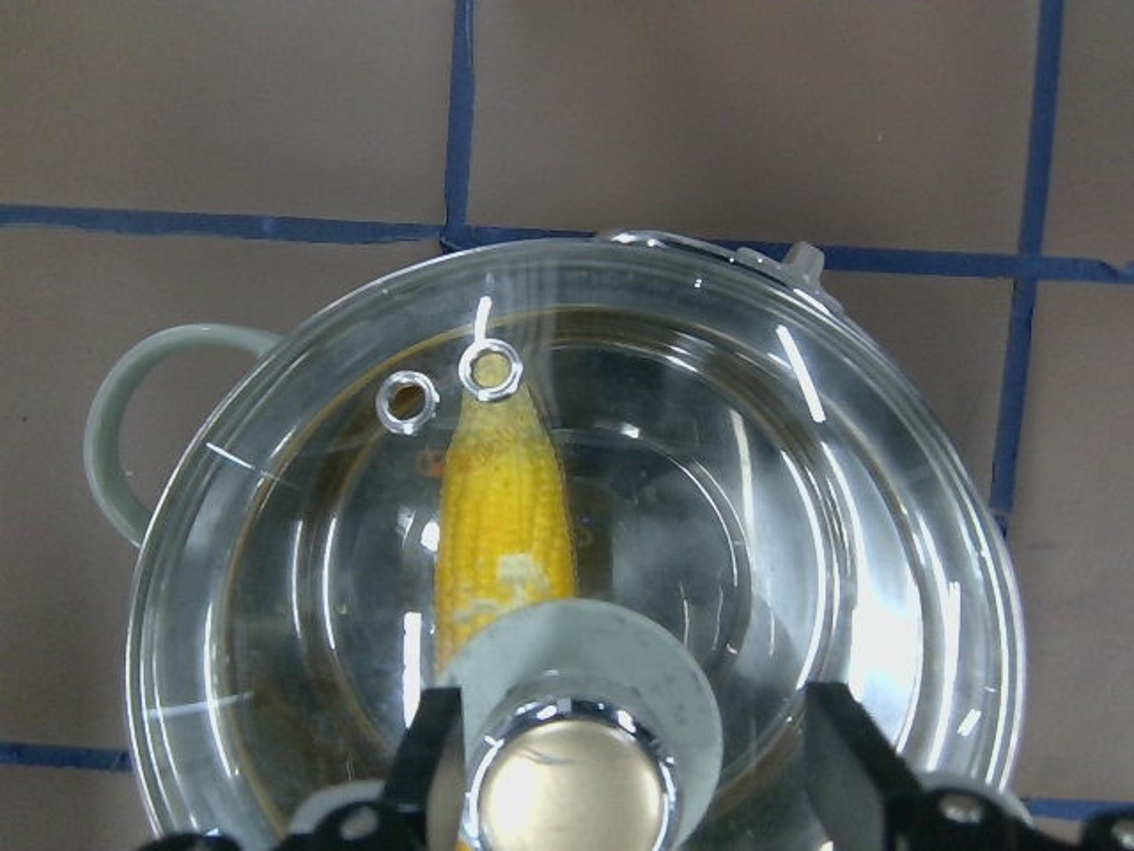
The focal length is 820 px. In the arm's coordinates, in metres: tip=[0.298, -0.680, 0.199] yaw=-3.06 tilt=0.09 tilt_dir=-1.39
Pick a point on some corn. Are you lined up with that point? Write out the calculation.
Corn: at (505, 557)
Where the gripper would land: (629, 708)
Error right in the picture ≈ -0.034 m
Error up in the picture ≈ 0.015 m
Picture right, in the arm's axes = (cos(yaw), sin(yaw)) = (cos(-3.06), sin(-3.06)) = (-0.997, -0.082)
Picture up, in the arm's axes = (-sin(yaw), cos(yaw)) = (0.082, -0.997)
Move = error right · picture right + error up · picture up = -0.034 · (-0.997, -0.082) + 0.015 · (0.082, -0.997) = (0.035, -0.012) m
New position = tip + move = (0.298, -0.680) + (0.035, -0.012) = (0.333, -0.692) m
Length of the move = √(0.035² + (-0.012)²) = 0.037 m
Lined up (within 0.02 m)? 0.037 ≥ 0.02, so no
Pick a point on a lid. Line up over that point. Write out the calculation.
Lid: at (509, 371)
Where the gripper would land: (629, 708)
Error right in the picture ≈ -0.030 m
Error up in the picture ≈ 0.074 m
Picture right, in the arm's axes = (cos(yaw), sin(yaw)) = (cos(-3.06), sin(-3.06)) = (-0.997, -0.082)
Picture up, in the arm's axes = (-sin(yaw), cos(yaw)) = (0.082, -0.997)
Move = error right · picture right + error up · picture up = -0.030 · (-0.997, -0.082) + 0.074 · (0.082, -0.997) = (0.036, -0.071) m
New position = tip + move = (0.298, -0.680) + (0.036, -0.071) = (0.334, -0.751) m
Length of the move = √(0.036² + (-0.071)²) = 0.080 m
Lined up to begin with (within 0.02 m)? 0.080 ≥ 0.02, so no
